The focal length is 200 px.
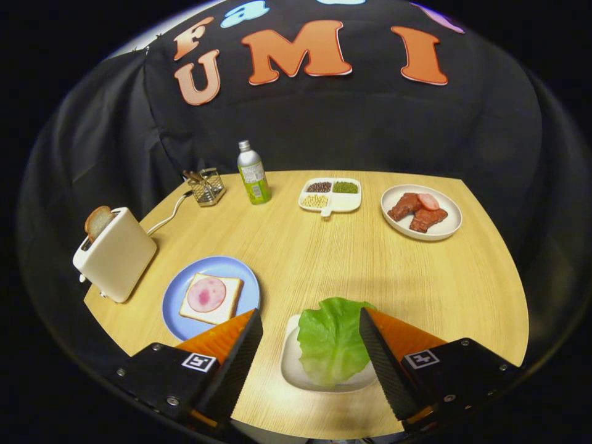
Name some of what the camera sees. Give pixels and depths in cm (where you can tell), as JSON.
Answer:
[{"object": "toaster", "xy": [117, 254]}, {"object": "small white tray", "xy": [291, 369]}, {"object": "blue plate", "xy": [176, 302], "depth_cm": 31.3}, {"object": "tabletop", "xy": [342, 259], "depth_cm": 35.8}, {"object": "bread", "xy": [228, 303], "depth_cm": 28.8}, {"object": "bottle", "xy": [253, 172], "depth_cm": 49.3}]

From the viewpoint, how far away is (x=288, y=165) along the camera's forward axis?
808 millimetres

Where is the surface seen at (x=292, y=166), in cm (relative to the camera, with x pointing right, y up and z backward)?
(-1.6, 26.3, -80.2)

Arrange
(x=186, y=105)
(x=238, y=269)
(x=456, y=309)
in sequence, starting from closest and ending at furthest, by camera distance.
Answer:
(x=456, y=309) < (x=238, y=269) < (x=186, y=105)

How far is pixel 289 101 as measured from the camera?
598 mm

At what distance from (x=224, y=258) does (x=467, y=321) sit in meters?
0.460

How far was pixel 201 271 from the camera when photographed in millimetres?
371

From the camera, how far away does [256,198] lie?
548mm

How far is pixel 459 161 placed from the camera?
1.716 feet

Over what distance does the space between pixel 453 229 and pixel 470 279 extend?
13.6 centimetres

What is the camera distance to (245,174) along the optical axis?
496mm

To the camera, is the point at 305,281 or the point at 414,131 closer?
the point at 305,281

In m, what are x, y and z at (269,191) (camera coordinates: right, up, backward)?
(-0.077, 0.099, -0.566)

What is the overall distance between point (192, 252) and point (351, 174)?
53.5cm

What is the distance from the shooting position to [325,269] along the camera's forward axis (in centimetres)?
34.7

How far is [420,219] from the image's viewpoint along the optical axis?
37.1 centimetres

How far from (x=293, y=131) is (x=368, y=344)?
75.6 centimetres

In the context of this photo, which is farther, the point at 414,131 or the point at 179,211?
the point at 179,211
